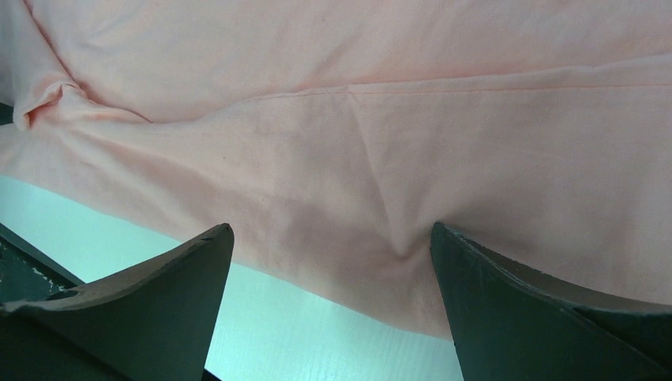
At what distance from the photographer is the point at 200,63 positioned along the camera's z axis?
21.1 centimetres

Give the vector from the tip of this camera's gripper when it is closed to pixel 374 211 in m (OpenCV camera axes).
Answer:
(0.020, -0.008, 0.012)

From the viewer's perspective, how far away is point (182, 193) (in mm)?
223

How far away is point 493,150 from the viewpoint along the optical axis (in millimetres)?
137

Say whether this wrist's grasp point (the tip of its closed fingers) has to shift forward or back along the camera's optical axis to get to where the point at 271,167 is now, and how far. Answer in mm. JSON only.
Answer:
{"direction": "forward", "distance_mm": 39}

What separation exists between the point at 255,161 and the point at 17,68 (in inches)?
10.48

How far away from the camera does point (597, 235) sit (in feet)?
0.40

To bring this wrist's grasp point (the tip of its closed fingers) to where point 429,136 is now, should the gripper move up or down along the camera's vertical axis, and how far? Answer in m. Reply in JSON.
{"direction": "up", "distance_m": 0.041}

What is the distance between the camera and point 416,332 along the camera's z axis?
15.5 centimetres

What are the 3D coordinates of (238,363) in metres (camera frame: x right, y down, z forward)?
(-0.059, 0.105, 0.209)

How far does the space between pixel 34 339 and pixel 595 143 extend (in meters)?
0.16

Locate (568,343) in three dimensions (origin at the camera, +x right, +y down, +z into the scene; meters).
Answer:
(0.043, 0.028, 0.063)

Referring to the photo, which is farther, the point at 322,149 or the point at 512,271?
the point at 322,149

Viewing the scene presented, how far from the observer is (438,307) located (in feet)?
0.49

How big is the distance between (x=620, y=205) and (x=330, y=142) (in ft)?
0.39

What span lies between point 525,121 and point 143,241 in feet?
0.81

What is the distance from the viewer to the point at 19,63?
0.29 m

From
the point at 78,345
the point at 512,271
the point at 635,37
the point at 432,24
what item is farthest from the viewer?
the point at 432,24

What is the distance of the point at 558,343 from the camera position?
65 millimetres

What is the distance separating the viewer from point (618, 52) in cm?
11.9

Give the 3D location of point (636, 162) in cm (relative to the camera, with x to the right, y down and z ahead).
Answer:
(10.4, -1.0, 11.6)

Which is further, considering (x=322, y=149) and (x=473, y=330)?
(x=322, y=149)

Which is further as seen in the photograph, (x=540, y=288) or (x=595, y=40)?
(x=595, y=40)

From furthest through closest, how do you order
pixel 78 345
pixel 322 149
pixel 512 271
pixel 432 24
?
1. pixel 322 149
2. pixel 432 24
3. pixel 512 271
4. pixel 78 345

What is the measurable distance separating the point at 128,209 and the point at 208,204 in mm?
82

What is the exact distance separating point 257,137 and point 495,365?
153 millimetres

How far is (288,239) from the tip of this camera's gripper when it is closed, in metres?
0.04
